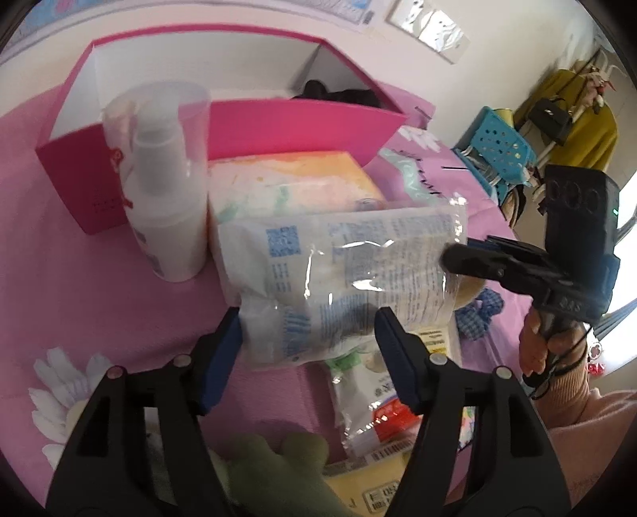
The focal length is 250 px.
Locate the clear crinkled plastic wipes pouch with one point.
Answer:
(342, 275)

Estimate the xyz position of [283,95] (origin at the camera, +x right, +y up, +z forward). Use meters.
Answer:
(-0.034, 0.212, 0.286)

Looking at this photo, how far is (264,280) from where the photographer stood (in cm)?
10.1

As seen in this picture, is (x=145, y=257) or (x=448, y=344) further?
(x=448, y=344)

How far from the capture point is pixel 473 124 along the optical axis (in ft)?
2.086

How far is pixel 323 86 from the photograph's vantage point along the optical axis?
0.230m

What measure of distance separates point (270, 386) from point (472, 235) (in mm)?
335

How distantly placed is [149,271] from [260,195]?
0.304 ft

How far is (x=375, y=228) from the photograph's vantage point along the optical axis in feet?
0.396

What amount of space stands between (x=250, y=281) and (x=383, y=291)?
69 mm

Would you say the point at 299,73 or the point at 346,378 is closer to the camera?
the point at 346,378

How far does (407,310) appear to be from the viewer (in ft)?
0.434

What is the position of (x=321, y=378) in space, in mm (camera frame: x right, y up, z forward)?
(8, -84, 145)

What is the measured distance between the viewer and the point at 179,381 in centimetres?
6.0

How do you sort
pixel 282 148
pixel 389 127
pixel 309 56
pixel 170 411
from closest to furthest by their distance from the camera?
pixel 170 411
pixel 282 148
pixel 389 127
pixel 309 56

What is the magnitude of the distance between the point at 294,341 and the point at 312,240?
0.154 feet

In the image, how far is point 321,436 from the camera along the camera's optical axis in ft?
0.366

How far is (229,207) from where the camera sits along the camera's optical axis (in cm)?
12.0
